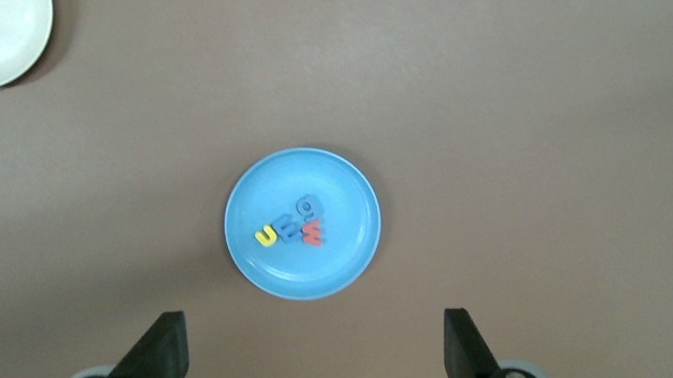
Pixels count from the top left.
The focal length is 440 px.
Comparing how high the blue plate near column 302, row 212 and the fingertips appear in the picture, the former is higher.
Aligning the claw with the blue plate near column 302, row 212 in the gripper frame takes 43 mm to the left and 60 mm down.
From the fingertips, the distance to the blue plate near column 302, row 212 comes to 411 mm.
